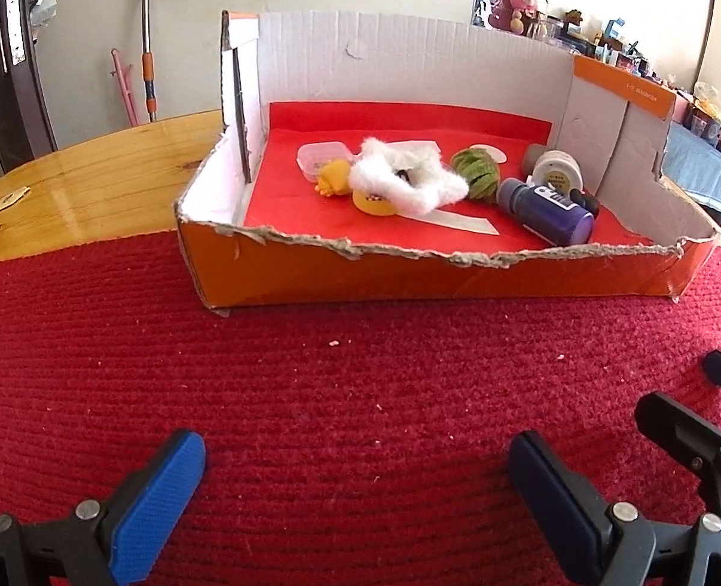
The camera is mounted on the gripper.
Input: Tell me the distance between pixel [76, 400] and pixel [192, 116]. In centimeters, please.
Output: 37.1
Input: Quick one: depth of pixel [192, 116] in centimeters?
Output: 36.7
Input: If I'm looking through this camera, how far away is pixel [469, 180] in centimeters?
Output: 20.5
